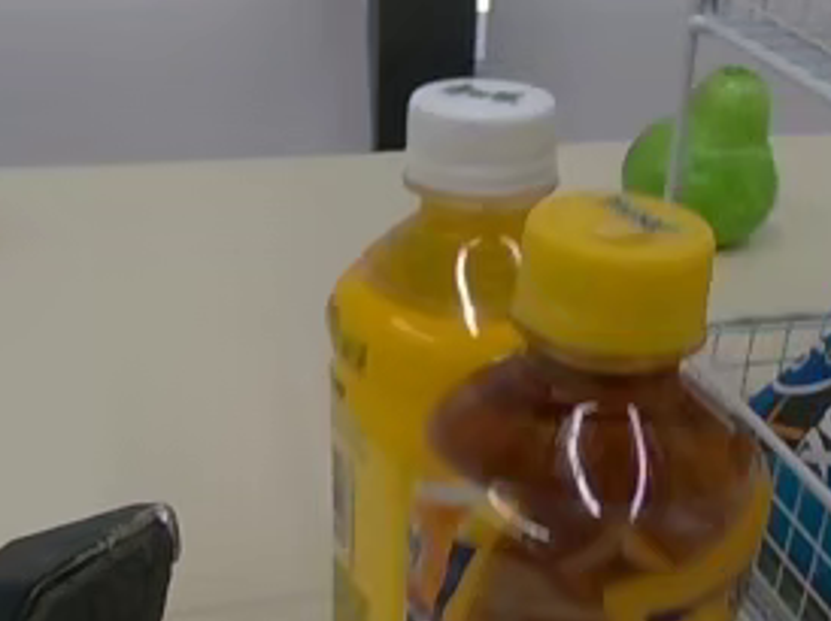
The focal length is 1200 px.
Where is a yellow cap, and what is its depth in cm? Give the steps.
Pixel: (614, 283)
Edge pixels: (523, 265), (707, 286)
Size in pixels = sqrt((707 - 523)^2 + (286 - 265)^2) = 185 px
Physical size ≈ 2.8 cm
Distance = focal length * physical size / size in pixels = 1200 * 2.8 / 185 = 18.2 cm
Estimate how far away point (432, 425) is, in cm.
21.1
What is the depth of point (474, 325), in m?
0.234
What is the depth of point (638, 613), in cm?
19.5
